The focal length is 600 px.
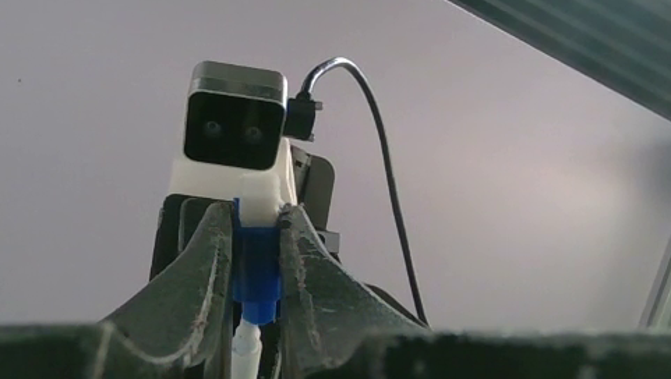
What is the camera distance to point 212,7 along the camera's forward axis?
0.740 m

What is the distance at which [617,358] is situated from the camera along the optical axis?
3.6 centimetres

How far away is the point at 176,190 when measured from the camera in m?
0.259

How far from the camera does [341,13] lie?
0.779 meters

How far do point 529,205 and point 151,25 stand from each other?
0.535 m

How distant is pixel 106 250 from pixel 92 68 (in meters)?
0.221

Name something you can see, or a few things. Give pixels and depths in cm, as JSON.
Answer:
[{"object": "short stubby blue plastic cap", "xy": [257, 277], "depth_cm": 14.0}]

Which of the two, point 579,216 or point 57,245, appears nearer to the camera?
point 57,245

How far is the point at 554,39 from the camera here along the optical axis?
8.819 feet

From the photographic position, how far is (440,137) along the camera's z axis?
791mm

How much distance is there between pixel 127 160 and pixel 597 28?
2.312 meters

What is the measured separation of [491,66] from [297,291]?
0.778 m

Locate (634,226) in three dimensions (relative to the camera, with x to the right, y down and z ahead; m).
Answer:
(0.386, 0.046, 0.837)

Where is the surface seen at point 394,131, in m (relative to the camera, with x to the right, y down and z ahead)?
(0.072, -0.075, 0.777)

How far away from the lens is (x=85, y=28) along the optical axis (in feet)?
2.296

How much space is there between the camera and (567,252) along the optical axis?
0.812 meters

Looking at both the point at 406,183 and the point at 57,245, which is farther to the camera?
the point at 406,183

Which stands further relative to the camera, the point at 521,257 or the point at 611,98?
the point at 611,98
